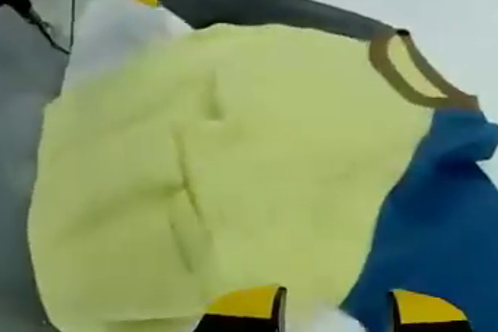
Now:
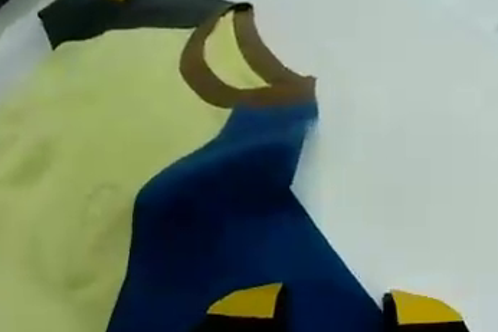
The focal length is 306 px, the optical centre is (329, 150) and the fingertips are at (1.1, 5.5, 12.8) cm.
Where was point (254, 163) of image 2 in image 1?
[463, 154]
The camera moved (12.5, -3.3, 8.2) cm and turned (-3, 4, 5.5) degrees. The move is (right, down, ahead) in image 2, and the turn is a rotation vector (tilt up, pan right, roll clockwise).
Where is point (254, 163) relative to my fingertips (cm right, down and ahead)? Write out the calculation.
In image 1: (463, 154)
Lens distortion: too large to triangulate
Depth by eye ≈ 13.5 cm
Right of the camera = (x - centre x) × depth / focal length = (254 - 329) × 13.5 / 306 = -3.3 cm
Down from the camera = (y - centre y) × depth / focal length = (163 - 150) × 13.5 / 306 = 0.6 cm
From the fingertips = (right, down, depth) - fingertips = (-3.3, 0.6, 13.5) - (1.1, 5.5, 12.8) = (-4.4, -4.9, 0.7) cm
Between the fingers? no
